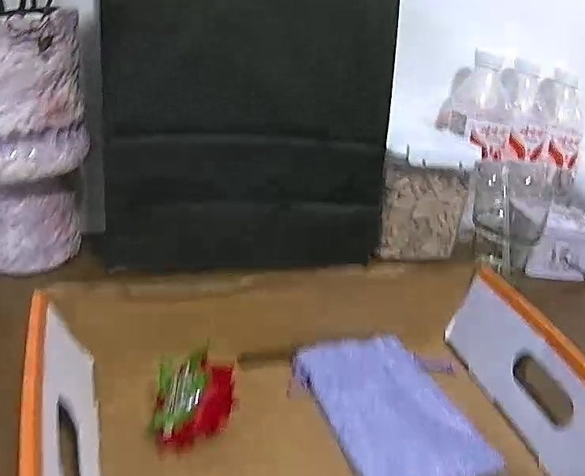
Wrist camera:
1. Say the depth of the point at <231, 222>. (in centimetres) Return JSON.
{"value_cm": 54.3}
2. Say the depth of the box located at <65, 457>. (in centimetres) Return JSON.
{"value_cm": 25.7}
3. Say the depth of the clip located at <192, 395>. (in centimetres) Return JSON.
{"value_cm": 32.6}
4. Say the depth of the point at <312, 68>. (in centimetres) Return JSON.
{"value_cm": 50.8}
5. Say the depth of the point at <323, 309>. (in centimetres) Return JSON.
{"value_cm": 42.5}
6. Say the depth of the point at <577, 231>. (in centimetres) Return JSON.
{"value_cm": 62.9}
